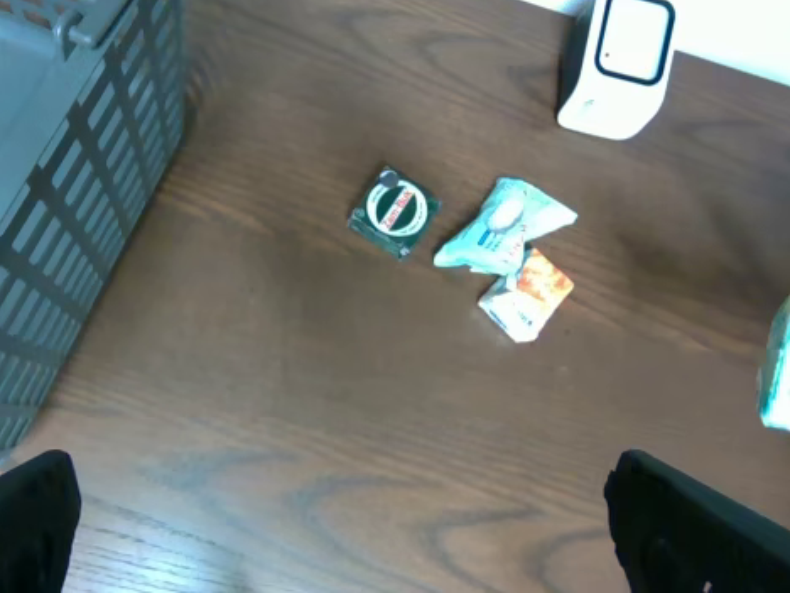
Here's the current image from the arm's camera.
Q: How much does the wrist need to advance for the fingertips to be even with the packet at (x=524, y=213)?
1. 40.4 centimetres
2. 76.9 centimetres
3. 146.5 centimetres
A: 1. 40.4 centimetres
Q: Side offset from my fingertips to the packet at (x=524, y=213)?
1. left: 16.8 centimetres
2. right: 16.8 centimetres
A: 2. right: 16.8 centimetres
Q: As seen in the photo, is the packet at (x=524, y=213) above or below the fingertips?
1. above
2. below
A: 1. above
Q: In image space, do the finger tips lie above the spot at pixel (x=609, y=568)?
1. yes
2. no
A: 1. yes
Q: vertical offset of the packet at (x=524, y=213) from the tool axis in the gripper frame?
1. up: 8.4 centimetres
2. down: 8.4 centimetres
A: 2. down: 8.4 centimetres
